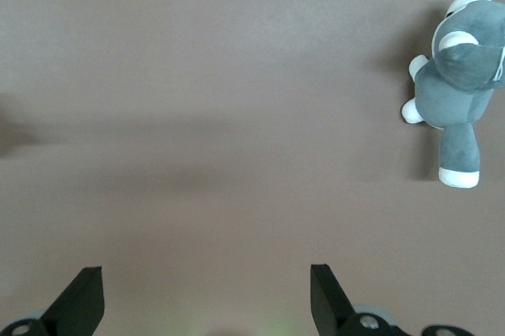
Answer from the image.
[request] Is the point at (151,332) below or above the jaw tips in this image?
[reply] below
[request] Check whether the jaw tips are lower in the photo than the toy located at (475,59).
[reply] yes
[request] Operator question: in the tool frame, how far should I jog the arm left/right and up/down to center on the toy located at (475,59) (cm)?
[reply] 31.6 centimeters right, then 13.0 centimeters up
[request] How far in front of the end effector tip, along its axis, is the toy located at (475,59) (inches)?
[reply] 11.1 inches
